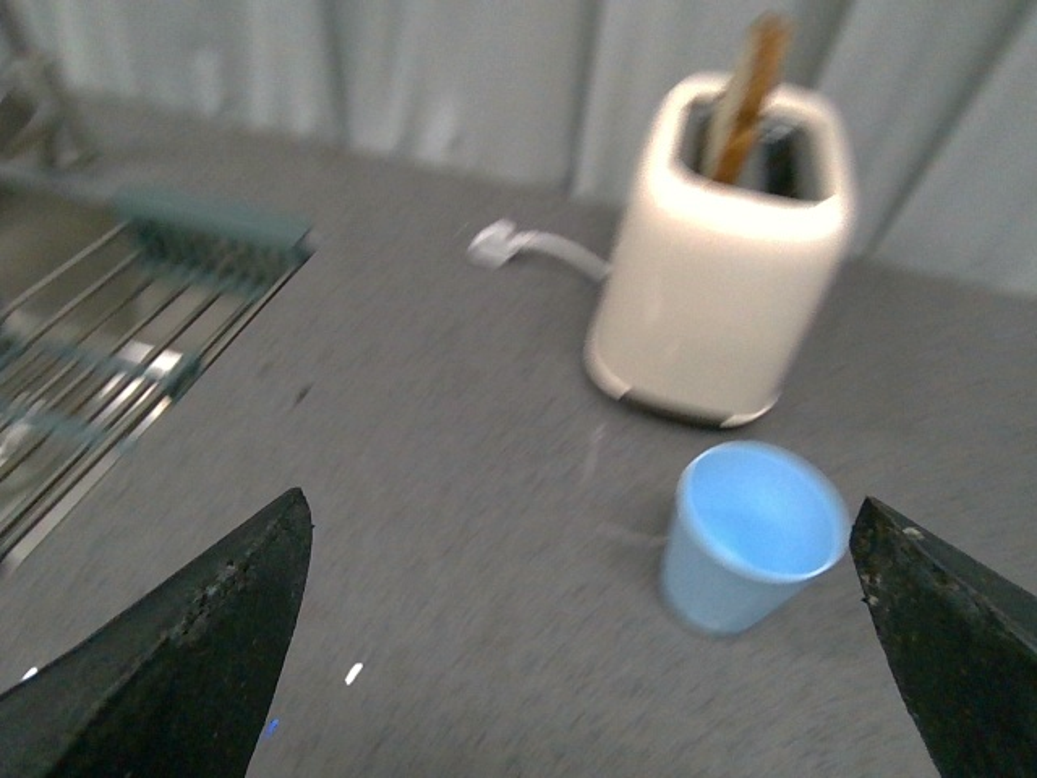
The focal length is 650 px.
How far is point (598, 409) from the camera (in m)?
0.461
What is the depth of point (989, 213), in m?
0.568
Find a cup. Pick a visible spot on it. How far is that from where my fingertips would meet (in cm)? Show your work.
Where the fingertips would meet: pixel (583, 516), depth ≈ 10.2 cm
Cup: pixel (762, 522), depth ≈ 36.3 cm
Ahead = object depth - fingertip depth = 36.3 - 10.2 = 26.1 cm
Right of the fingertips ≈ 12.7 cm
Down from the fingertips ≈ 5.1 cm
Total distance = √(ahead² + right² + down²) = √(26.1² + 12.7² + 5.1²) = 29.5 cm
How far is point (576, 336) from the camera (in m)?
0.517
